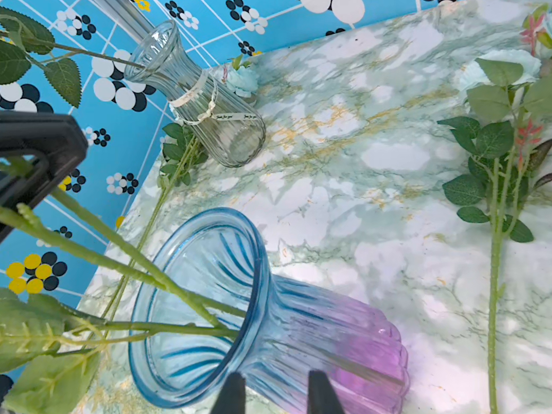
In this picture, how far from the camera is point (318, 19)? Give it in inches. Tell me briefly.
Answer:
From the lens, point (318, 19) is about 24.0 inches away.
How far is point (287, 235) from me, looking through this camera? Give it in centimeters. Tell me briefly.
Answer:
In this image, the depth of point (287, 235) is roughly 46.3 centimeters.
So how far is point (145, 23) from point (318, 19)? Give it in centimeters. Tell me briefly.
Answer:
The Euclidean distance from point (145, 23) to point (318, 19) measures 41.1 centimeters.
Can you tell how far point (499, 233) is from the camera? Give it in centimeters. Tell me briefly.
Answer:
The camera is separated from point (499, 233) by 32.5 centimeters.
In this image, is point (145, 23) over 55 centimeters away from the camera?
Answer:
yes
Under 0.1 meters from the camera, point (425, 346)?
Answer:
no
